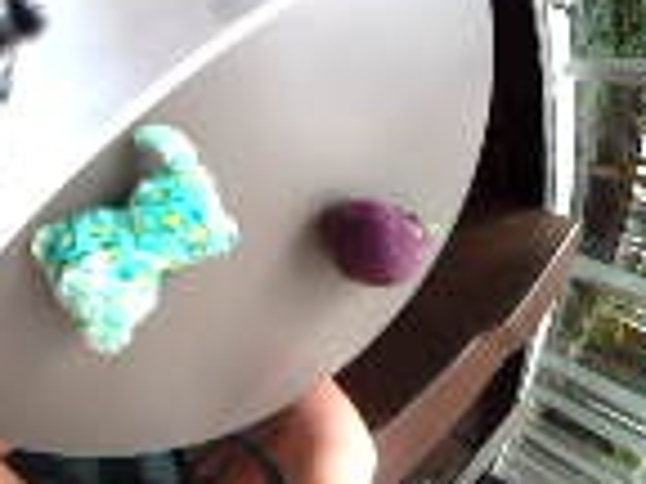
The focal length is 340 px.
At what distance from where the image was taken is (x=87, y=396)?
0.919 feet

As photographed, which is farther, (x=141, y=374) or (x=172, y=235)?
(x=141, y=374)

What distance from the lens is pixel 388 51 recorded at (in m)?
0.34

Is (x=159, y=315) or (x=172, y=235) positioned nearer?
(x=172, y=235)

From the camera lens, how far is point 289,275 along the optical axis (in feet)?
1.22

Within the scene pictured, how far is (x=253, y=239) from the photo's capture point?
326 mm

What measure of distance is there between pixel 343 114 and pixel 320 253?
0.509 feet

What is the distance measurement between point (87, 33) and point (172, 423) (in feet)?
1.32

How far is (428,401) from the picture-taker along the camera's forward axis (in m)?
0.89

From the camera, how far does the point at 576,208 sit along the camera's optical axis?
166.1 centimetres

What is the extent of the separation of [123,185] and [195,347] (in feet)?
0.60

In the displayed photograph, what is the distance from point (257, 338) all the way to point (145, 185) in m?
0.23

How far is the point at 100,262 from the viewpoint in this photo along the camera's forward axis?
0.652 ft

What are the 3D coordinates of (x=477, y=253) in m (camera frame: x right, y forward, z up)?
(0.560, 1.194, -0.056)

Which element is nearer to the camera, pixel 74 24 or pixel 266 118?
pixel 74 24

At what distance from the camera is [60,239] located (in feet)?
0.67

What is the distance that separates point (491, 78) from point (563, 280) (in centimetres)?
116.9

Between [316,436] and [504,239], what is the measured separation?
105.6cm

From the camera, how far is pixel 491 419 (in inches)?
125.21

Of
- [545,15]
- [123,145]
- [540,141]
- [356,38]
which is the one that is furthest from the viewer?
[540,141]

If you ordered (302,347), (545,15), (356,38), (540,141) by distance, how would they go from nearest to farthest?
(356,38), (302,347), (545,15), (540,141)

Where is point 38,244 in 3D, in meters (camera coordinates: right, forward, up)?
(-0.214, 0.207, -0.012)

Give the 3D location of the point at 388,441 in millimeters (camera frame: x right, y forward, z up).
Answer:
(174, 838, -527)
